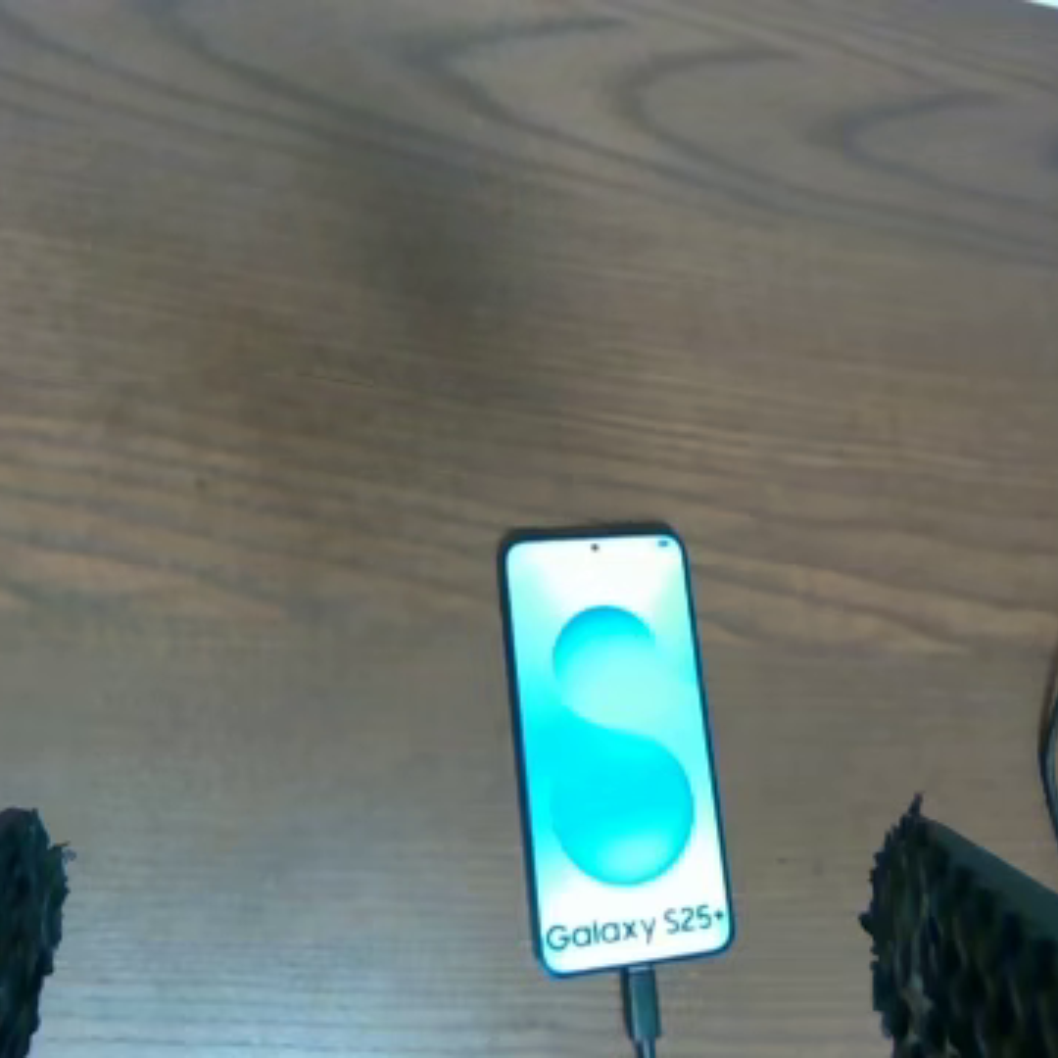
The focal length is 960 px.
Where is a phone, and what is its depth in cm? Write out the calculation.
Position in the image: (621, 806)
Edges: (594, 526), (637, 965)
Size in the image = sqrt((637 - 594)**2 + (965 - 526)**2) = 441 px
True size ~ 16.0 cm
Distance = focal length * true size / size in the image = 960 * 16.0 / 441 = 34.8 cm
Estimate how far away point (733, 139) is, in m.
0.440
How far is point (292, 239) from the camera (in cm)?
37.8
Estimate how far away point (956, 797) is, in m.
0.391
